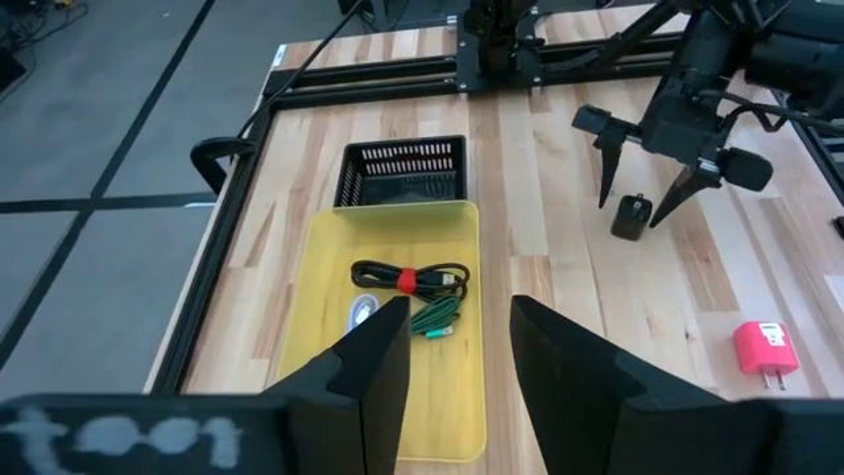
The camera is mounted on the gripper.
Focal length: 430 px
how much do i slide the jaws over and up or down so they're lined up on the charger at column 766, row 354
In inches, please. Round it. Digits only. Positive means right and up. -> (11, -6)
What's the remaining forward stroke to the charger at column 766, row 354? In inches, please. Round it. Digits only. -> 8
